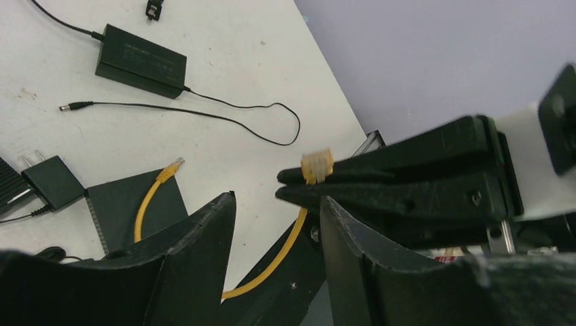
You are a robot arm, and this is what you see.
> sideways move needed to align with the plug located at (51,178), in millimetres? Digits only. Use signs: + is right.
-240
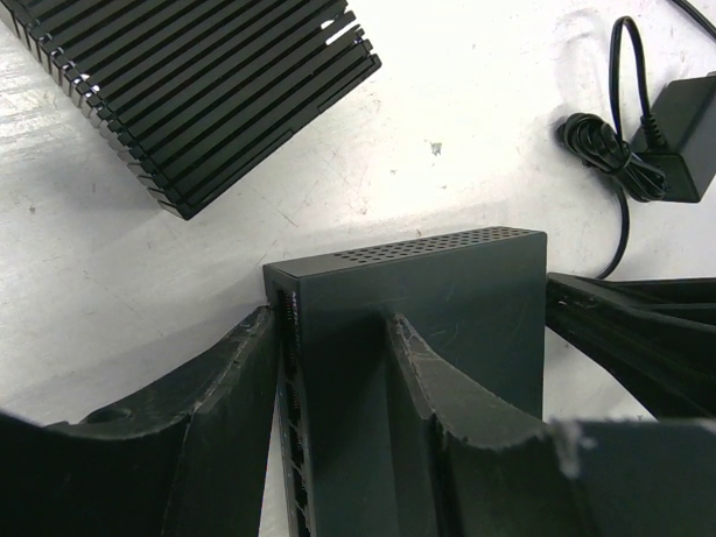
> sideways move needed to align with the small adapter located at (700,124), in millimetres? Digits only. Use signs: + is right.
+155
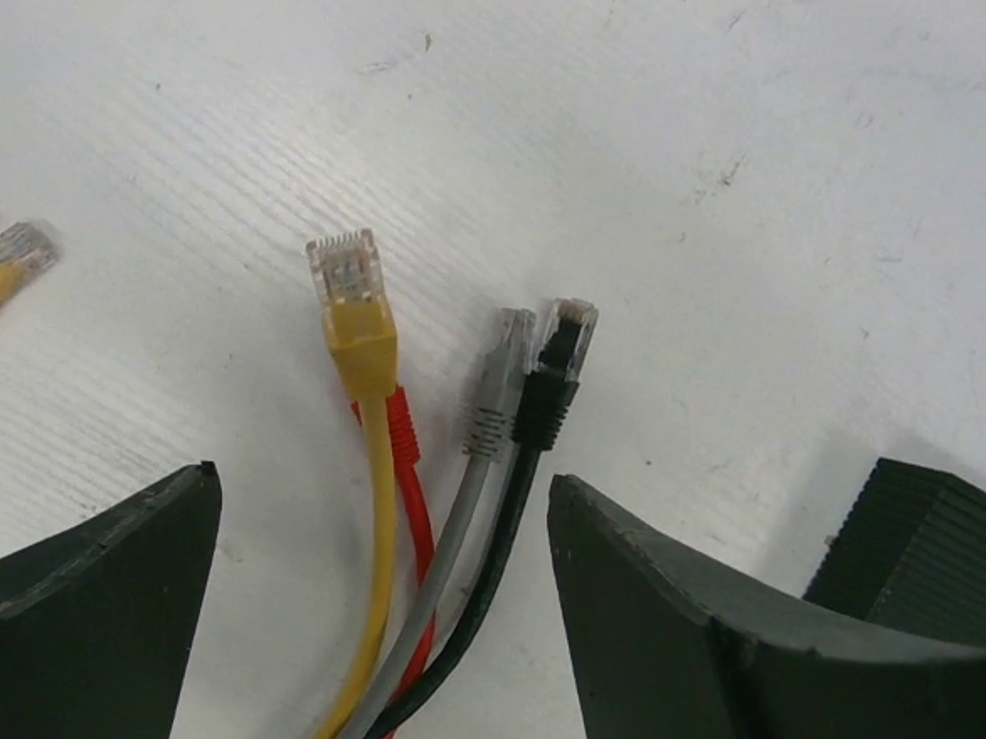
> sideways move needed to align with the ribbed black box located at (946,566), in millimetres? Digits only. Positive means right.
+164
